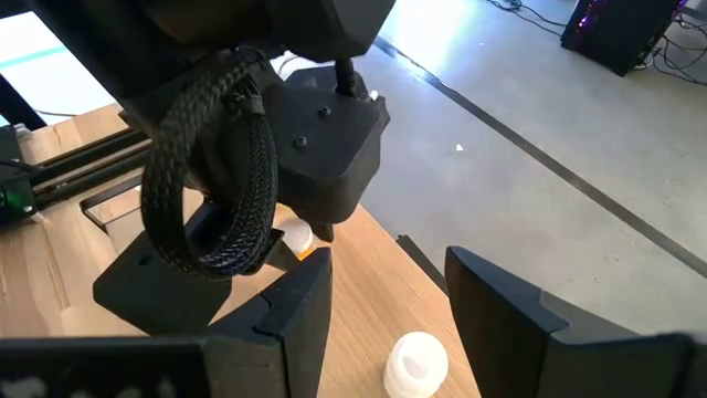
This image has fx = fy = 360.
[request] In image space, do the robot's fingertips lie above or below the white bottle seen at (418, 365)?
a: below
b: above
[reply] b: above
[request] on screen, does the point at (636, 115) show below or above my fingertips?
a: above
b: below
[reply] a: above
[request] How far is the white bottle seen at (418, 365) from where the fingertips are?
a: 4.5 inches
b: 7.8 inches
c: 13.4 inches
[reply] a: 4.5 inches
